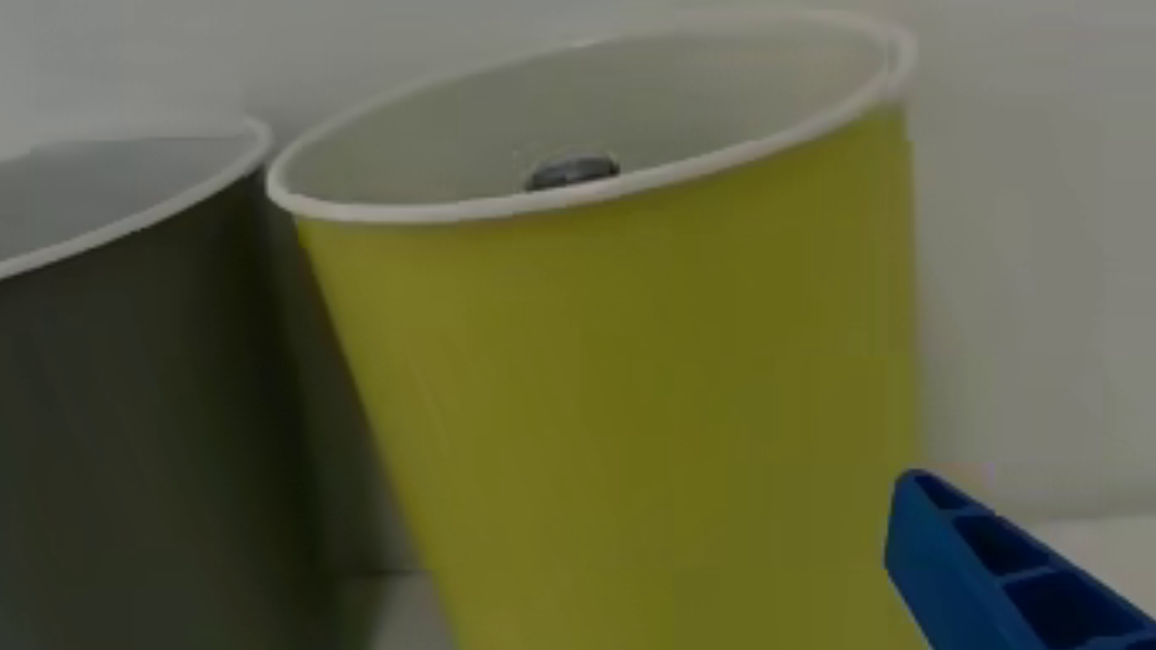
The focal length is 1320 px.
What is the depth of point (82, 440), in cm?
40.8
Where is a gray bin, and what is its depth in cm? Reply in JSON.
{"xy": [75, 477], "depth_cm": 41.0}
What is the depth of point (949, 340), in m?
0.52
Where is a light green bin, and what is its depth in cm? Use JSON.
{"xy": [648, 443], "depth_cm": 35.4}
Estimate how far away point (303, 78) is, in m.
0.54
